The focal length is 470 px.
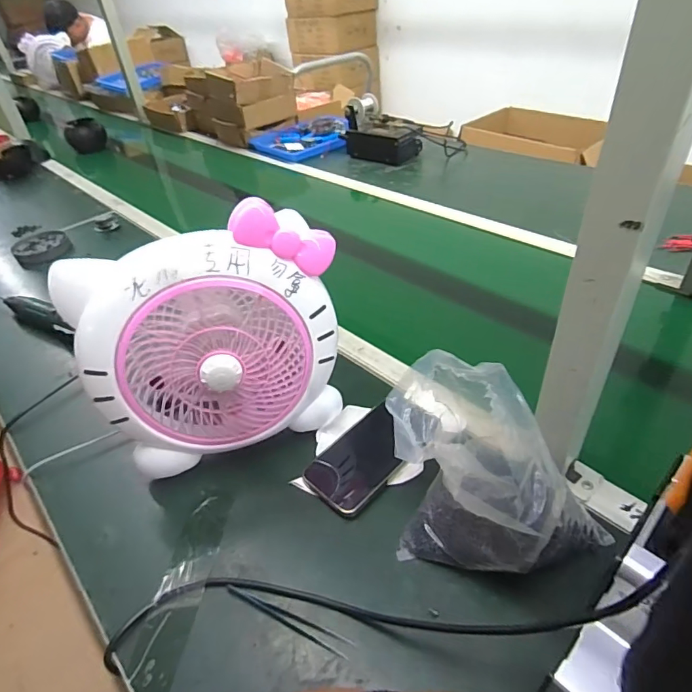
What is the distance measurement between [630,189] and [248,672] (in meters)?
0.46

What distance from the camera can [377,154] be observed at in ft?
4.18

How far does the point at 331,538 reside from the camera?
1.553ft

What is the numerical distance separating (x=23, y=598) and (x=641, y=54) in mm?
1608

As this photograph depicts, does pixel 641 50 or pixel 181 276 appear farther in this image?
pixel 181 276

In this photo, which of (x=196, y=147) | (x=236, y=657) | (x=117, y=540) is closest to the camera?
(x=236, y=657)

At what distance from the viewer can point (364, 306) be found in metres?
0.94

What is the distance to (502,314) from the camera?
79.9 cm

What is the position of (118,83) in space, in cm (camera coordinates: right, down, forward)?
(-102.4, -118.0, 211.4)

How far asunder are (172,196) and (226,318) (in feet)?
5.96

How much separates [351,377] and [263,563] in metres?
0.25

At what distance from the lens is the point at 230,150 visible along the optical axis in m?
1.55

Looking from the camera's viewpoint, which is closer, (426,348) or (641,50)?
(641,50)

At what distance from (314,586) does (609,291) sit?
1.177 feet

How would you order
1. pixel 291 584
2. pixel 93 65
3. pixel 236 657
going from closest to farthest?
pixel 236 657
pixel 291 584
pixel 93 65

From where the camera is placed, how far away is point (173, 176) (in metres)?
2.02

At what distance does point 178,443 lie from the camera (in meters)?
0.50

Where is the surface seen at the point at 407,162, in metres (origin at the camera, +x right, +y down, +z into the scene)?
(0.168, -0.499, 1.276)

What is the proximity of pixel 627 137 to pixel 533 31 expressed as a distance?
2.56m

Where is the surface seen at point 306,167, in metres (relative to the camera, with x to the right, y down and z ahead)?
(-0.113, -0.510, 1.344)

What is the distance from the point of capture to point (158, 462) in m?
0.53

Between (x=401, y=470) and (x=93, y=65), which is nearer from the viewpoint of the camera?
(x=401, y=470)

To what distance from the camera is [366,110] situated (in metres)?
1.31
